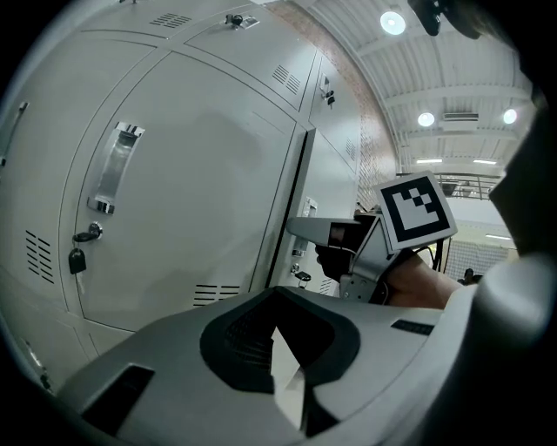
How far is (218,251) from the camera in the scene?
0.17 metres

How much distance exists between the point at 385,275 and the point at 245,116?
0.28 m

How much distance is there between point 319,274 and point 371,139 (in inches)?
98.80

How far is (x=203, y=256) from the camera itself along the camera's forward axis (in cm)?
15.5

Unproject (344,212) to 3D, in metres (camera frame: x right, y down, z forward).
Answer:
(0.196, -0.026, 0.357)

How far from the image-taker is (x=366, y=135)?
157.5 cm

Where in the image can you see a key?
[77, 258]

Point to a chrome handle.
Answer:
(117, 165)

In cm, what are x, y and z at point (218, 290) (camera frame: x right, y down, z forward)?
(-8.5, 10.2, 17.0)

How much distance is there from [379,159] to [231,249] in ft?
9.99

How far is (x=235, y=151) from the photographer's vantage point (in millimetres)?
166

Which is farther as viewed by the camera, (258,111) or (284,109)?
(284,109)

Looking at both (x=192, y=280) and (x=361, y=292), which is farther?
(x=192, y=280)

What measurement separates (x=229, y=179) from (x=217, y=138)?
0.06 meters

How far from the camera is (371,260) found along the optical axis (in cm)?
11.0

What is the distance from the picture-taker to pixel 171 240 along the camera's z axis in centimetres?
13.1

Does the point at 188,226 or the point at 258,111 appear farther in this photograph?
the point at 258,111

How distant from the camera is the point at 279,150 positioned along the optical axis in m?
0.21

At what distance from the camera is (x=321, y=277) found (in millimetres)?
318
